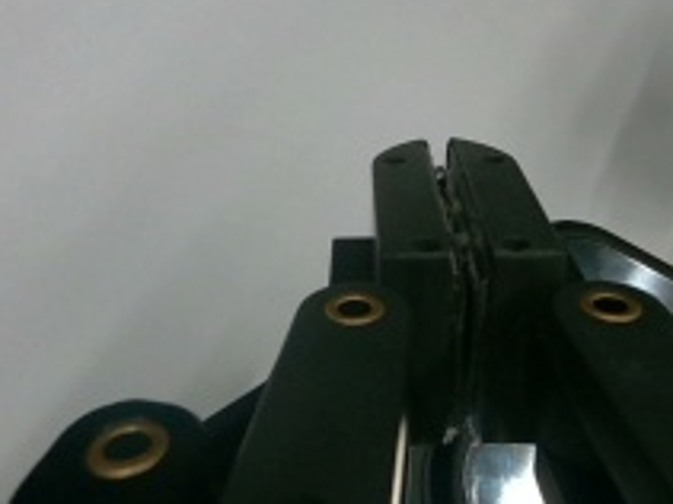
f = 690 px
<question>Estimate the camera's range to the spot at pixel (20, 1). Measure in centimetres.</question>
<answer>24.7 cm</answer>
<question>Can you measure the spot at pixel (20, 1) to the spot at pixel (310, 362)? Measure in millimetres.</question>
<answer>230 mm</answer>
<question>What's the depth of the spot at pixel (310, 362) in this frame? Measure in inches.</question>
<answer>2.8 in</answer>
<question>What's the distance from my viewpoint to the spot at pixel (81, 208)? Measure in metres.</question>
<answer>0.216 m</answer>
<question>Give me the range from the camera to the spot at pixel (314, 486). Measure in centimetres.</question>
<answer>5.6 cm</answer>
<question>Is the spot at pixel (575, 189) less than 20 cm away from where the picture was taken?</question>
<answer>No</answer>
